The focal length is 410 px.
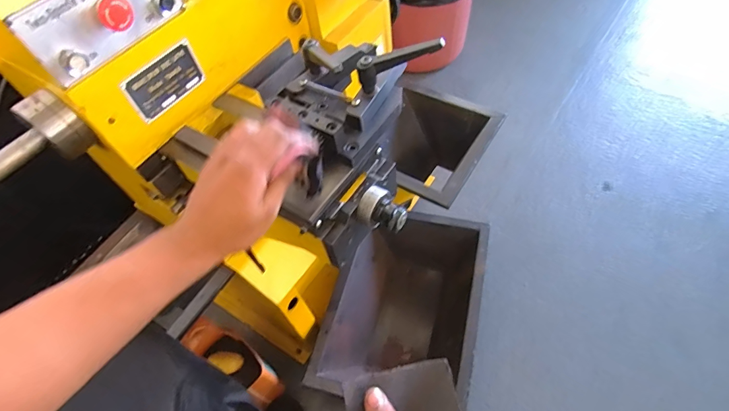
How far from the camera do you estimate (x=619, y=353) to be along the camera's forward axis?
94.2cm

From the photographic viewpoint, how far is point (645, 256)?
3.566 feet

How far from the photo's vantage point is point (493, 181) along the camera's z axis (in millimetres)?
1260

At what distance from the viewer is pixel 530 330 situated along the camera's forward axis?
3.313 ft

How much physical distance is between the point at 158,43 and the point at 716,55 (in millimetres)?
2454

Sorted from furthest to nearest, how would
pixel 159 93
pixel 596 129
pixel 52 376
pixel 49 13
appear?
1. pixel 596 129
2. pixel 159 93
3. pixel 49 13
4. pixel 52 376

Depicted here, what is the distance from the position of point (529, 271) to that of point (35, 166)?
1.300 meters

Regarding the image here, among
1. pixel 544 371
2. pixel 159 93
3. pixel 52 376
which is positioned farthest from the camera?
pixel 544 371

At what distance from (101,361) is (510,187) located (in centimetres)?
114.5

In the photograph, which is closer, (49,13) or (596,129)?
(49,13)

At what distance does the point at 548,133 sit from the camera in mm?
1369

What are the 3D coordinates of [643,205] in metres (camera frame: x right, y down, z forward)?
(0.817, 0.002, 1.172)

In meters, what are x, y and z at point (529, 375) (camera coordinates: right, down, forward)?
(0.397, 0.409, 0.964)

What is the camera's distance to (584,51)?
62.14 inches

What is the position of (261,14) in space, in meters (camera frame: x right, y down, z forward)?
(-0.168, -0.311, 0.681)

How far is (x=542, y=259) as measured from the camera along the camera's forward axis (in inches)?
43.03

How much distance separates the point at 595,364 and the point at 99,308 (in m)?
1.017

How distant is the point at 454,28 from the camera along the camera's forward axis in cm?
147.6

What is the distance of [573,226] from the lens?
1.165 m

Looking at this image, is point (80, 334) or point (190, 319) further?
point (190, 319)

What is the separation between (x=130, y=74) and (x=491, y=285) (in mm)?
890

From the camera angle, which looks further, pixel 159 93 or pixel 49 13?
pixel 159 93

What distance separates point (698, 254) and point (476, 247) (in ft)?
2.128
